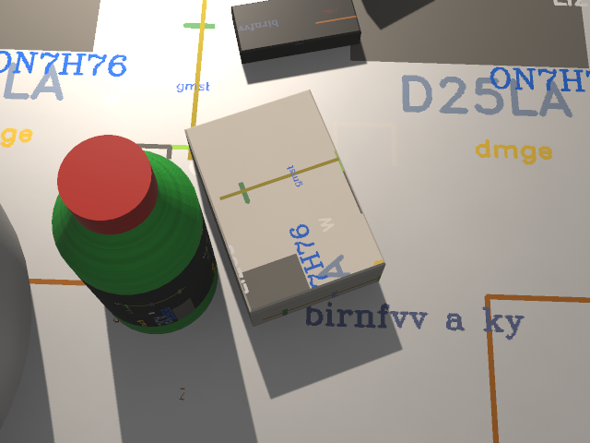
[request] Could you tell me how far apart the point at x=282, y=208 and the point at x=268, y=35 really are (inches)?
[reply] 4.0 inches
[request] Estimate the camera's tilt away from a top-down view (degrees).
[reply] 21 deg
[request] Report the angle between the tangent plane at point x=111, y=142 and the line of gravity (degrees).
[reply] 90 deg
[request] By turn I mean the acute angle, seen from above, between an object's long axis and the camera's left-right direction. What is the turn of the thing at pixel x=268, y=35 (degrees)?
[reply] 12 deg
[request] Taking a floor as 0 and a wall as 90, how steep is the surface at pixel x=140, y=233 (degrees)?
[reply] 58 deg
